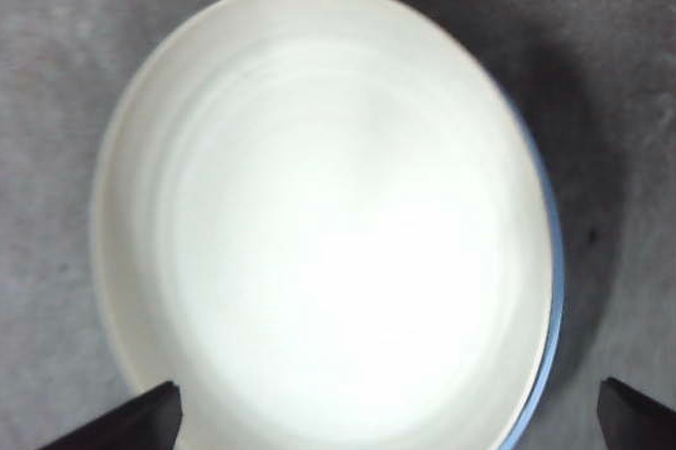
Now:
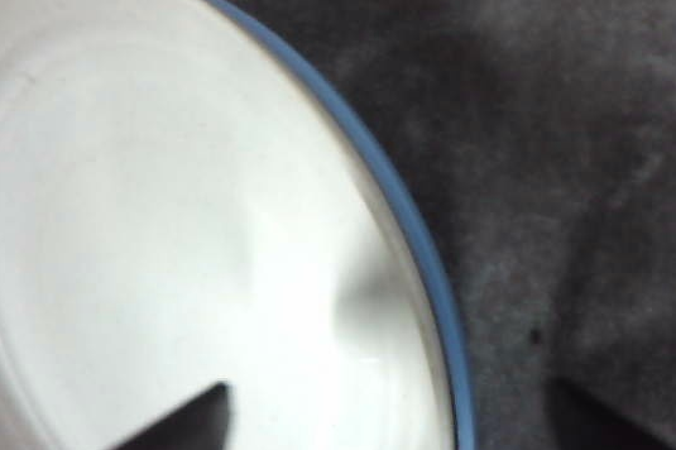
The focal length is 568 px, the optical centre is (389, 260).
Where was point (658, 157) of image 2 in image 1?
[671, 112]
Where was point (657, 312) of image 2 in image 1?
[673, 209]
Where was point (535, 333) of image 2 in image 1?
[592, 233]
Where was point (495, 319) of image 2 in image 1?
[565, 225]
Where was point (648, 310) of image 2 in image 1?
[667, 208]
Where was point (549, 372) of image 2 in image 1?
[601, 257]
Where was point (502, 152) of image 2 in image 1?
[572, 115]
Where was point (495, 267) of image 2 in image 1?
[566, 190]
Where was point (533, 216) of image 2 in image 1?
[593, 154]
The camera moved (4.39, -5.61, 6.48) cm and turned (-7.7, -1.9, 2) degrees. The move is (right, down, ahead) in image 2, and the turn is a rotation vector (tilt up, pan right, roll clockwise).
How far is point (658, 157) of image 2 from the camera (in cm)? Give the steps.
Match in image 1: (671, 112)
Lens distortion: small
Corrected for the turn = (671, 112) rotated by (7.7, 1.9, -2) degrees = (702, 13)
Disparity in y = 13 − 157 = -144 px
Pixels from centre = 13 − 260 = -247 px
Depth = (focal length × move down − pixels from centre × move ahead) / disparity = (568 × (-5.61) − (-247) × 6.48) / (-144) = (-3186.48 − (-1600.56)) / (-144) = -1585.92 / (-144) = 11.0 cm
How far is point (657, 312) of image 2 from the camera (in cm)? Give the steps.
Match in image 1: (673, 209)
Lens distortion: small
Corrected for the turn = (673, 209) rotated by (7.7, 1.9, -2) degrees = (700, 118)
Disparity in y = 118 − 312 = -194 px
Pixels from centre = 118 − 260 = -142 px
Depth = (focal length × move down − pixels from centre × move ahead) / disparity = (568 × (-5.61) − (-142) × 6.48) / (-194) = (-3186.48 − (-920.16)) / (-194) = -2266.32 / (-194) = 11.7 cm
